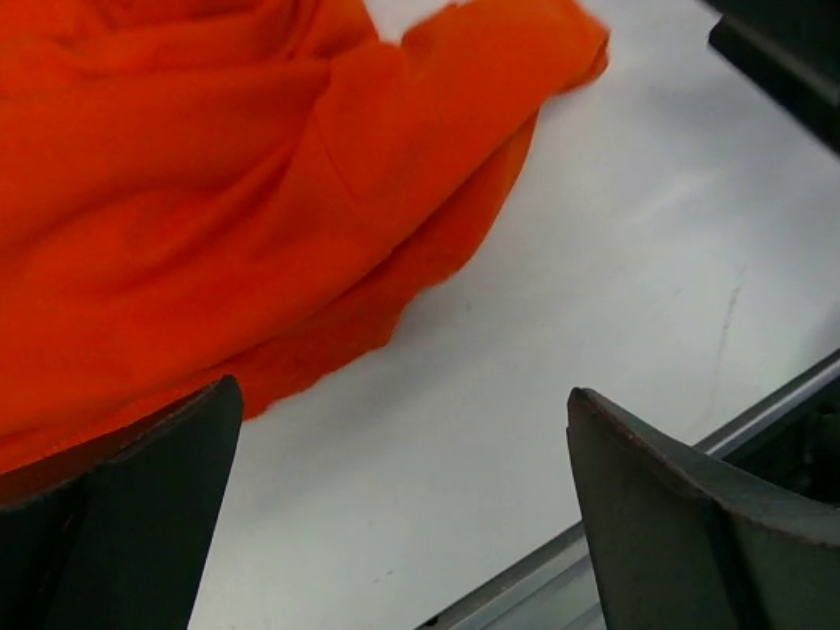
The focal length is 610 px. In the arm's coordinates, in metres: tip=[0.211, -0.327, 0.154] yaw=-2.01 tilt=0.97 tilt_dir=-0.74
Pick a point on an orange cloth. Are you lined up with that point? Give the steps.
Orange cloth: at (200, 183)
Where the gripper would land if it went straight down: (298, 371)
Error right in the image: about -0.044 m
Error up in the image: about 0.073 m
Image right, in the arm's axes = (cos(yaw), sin(yaw)) = (cos(-2.01), sin(-2.01)) = (-0.425, -0.905)
Image up, in the arm's axes = (-sin(yaw), cos(yaw)) = (0.905, -0.425)
Move = error right * image right + error up * image up = -0.044 * (-0.425, -0.905) + 0.073 * (0.905, -0.425) = (0.085, 0.009) m
Target = tip + move = (0.211, -0.327) + (0.085, 0.009) = (0.296, -0.318) m
Distance to move = sqrt(0.085^2 + 0.009^2) = 0.085 m
Lined up (within 0.02 m)? 0.085 >= 0.02, so no
